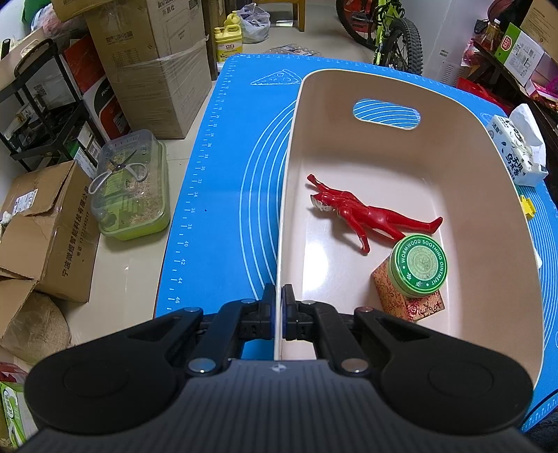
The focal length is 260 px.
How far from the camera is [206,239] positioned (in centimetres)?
26.2

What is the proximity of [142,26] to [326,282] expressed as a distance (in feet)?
2.673

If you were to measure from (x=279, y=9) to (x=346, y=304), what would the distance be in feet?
8.235

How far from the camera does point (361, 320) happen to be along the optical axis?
84 mm

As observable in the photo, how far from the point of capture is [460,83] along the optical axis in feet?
2.820

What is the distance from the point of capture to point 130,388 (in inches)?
1.68

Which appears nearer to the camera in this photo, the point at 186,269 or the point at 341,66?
the point at 186,269

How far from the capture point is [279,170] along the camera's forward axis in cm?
30.5

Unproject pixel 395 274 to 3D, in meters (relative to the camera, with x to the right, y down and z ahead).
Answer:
(0.086, 0.035, 0.178)

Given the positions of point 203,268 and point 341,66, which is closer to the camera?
point 203,268

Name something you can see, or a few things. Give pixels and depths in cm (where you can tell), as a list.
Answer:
- round green ointment tin [418,264]: 17.6 cm
- beige bin [390,91]: 22.8 cm
- blue mat [227,174]: 30.0 cm
- tissue pack [519,153]
- green-based plastic container [130,188]: 67.1 cm
- bicycle [387,27]: 75.2 cm

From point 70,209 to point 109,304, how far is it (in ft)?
1.018

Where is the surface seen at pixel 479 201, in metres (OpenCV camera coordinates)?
(0.210, -0.028, 0.214)

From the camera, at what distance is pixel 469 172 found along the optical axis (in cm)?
22.7

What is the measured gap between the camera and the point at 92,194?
612 millimetres

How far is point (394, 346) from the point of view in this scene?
61 mm

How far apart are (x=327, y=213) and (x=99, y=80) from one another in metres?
0.943

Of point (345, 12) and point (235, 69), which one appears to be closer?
point (235, 69)
